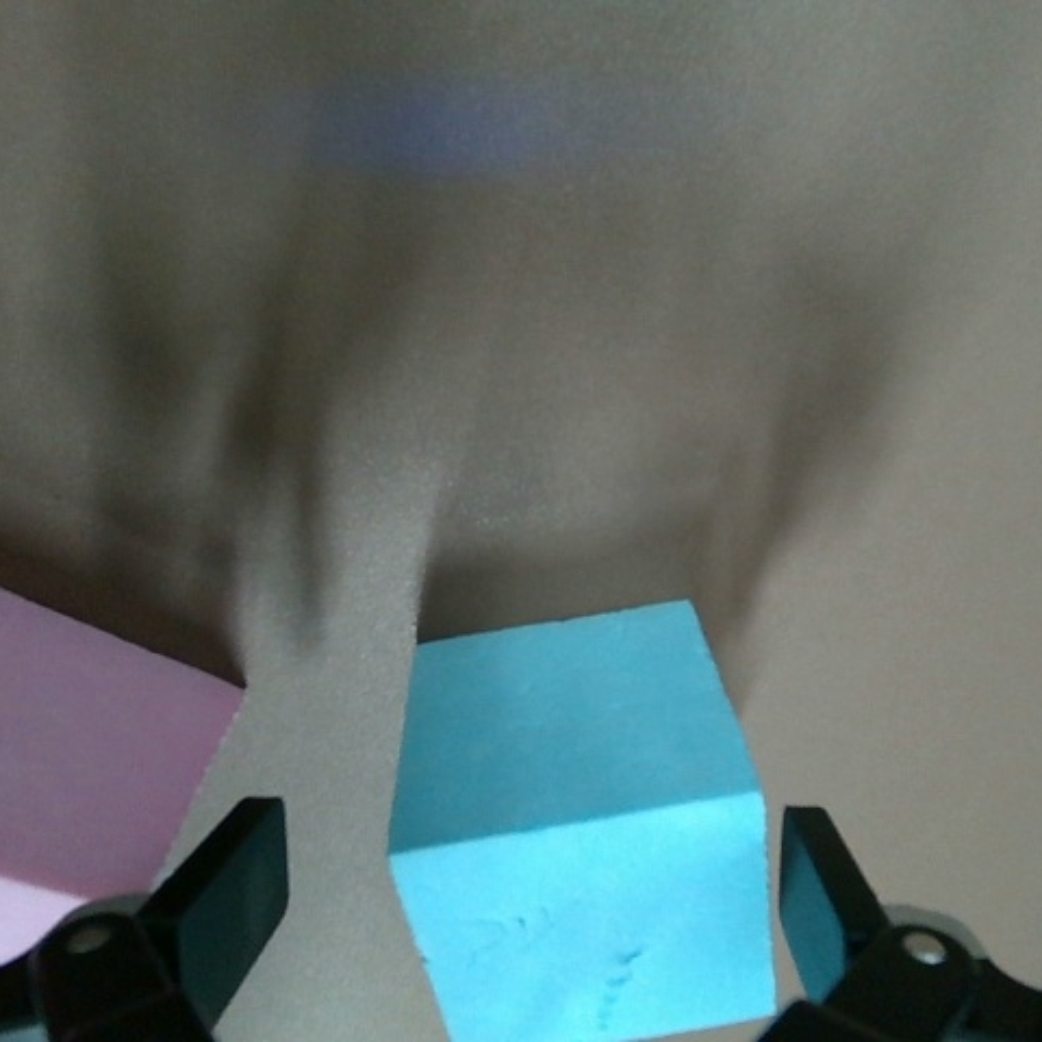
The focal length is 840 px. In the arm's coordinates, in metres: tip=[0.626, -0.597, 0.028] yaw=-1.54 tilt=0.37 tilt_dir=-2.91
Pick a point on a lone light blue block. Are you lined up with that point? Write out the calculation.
Lone light blue block: pixel (582, 836)
Where the gripper would land: (535, 848)
Error right in the picture ~ 0.008 m
Error up in the picture ~ 0.026 m
Picture right, in the arm's axes = (cos(yaw), sin(yaw)) = (cos(-1.54), sin(-1.54)) = (0.031, -1.000)
Picture up, in the arm's axes = (-sin(yaw), cos(yaw)) = (1.000, 0.031)
Move = error right * picture right + error up * picture up = 0.008 * (0.031, -1.000) + 0.026 * (1.000, 0.031) = (0.026, -0.007) m
New position = tip + move = (0.626, -0.597) + (0.026, -0.007) = (0.652, -0.604) m
Distance to move = sqrt(0.026**2 + (-0.007)**2) = 0.027 m
Lined up (within 0.02 m)? 0.027 >= 0.02, so no
